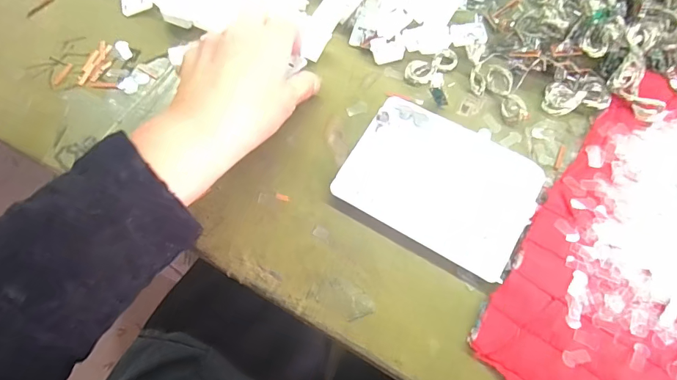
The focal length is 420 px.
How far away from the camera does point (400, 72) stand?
13.77 inches

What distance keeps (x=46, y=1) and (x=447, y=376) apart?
1.480ft

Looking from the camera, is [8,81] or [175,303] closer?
[8,81]

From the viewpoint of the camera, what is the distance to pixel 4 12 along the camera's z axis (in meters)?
0.367

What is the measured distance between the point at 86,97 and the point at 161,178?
0.546 feet

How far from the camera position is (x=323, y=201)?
307 mm

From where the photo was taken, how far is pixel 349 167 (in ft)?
1.006

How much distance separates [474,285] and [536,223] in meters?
0.064

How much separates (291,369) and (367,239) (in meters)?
0.169

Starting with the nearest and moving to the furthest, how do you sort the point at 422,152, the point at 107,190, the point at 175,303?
the point at 107,190
the point at 422,152
the point at 175,303

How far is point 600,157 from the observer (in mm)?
310

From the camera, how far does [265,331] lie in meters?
0.389

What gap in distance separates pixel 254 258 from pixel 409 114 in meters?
0.158

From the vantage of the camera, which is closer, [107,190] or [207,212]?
[107,190]

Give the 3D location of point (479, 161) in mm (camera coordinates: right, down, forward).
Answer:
(107, -22, 316)

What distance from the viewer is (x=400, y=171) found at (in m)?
0.312

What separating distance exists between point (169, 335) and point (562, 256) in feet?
1.080

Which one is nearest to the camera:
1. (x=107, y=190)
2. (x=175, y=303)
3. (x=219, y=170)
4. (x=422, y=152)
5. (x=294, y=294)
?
(x=107, y=190)

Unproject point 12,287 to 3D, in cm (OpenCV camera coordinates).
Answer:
(-16.2, 4.9, 20.7)

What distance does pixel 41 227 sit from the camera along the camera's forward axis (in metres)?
0.215

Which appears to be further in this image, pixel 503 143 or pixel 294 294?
pixel 503 143

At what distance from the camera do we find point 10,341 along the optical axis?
8.11 inches

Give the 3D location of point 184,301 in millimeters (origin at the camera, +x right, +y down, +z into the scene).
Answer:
(-149, 108, 403)
